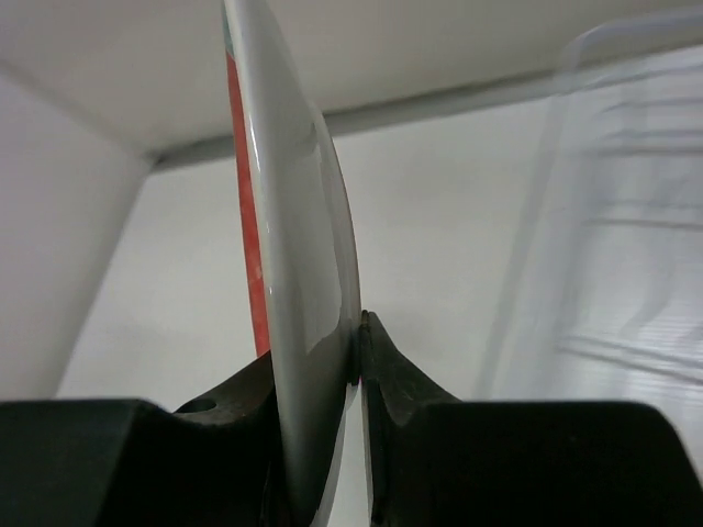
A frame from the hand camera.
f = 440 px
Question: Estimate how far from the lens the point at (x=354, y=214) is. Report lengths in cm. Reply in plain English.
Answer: It's 48.9 centimetres away.

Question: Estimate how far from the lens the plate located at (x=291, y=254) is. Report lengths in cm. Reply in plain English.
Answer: It's 8.6 centimetres away.

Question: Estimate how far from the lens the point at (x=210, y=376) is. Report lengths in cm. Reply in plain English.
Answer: It's 51.6 centimetres away.

